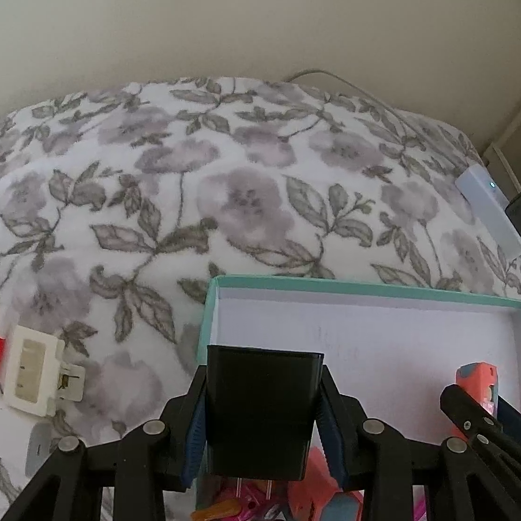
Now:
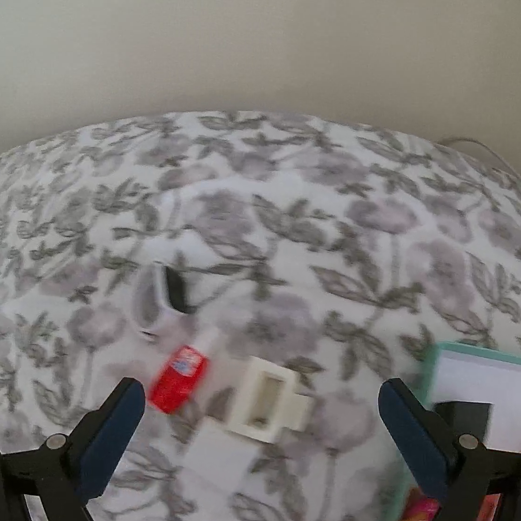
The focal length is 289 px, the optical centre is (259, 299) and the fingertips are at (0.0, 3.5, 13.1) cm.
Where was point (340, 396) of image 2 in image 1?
[117, 360]
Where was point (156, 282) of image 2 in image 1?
out of view
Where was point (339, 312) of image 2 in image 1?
[103, 266]
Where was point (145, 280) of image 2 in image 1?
out of view
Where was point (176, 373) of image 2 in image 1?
out of view
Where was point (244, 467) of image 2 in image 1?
[27, 446]
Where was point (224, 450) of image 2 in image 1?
[9, 427]
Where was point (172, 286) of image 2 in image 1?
out of view
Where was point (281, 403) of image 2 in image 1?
[44, 371]
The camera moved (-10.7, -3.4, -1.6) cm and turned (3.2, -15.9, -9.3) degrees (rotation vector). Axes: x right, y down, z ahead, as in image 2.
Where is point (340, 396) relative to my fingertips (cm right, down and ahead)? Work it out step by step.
Match in image 1: (117, 360)
Lens distortion: too large to triangulate
Depth ~ 19.7 cm
Right of the camera ~ 5.9 cm
Down from the camera ~ 7.1 cm
Offset = (right, down, depth) - fingertips = (5.9, 7.1, 19.7) - (0.0, 3.5, 13.1) = (5.9, 3.6, 6.6) cm
Between the fingers? no
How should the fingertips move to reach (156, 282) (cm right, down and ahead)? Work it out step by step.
Match in image 1: out of view, so can't triangulate
Depth ~ 21.0 cm
Right of the camera ~ -7.9 cm
Down from the camera ~ -1.3 cm
Offset = (right, down, depth) - fingertips = (-7.9, -1.3, 21.0) - (0.0, 3.5, 13.1) = (-7.9, -4.8, 7.9) cm
Between the fingers? no
